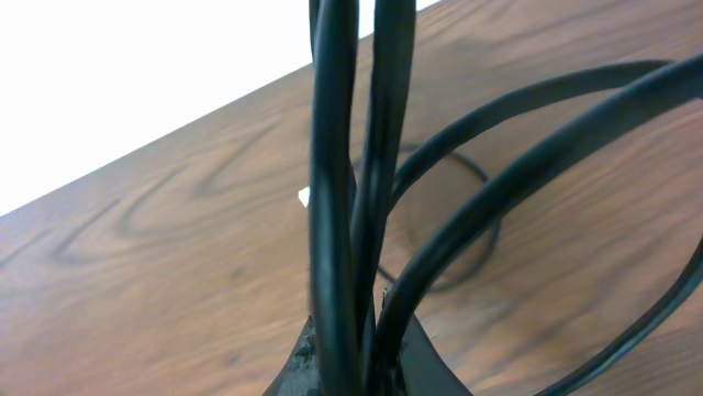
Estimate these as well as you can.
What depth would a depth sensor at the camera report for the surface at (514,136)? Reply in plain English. 29.0 cm.
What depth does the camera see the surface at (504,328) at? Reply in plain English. Roughly 23.7 cm.
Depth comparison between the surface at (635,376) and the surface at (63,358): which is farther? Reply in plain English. The surface at (63,358), by depth.
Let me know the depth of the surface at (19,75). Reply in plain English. Somewhere near 32.9 cm.
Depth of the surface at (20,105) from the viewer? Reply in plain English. Looks like 35.2 cm.
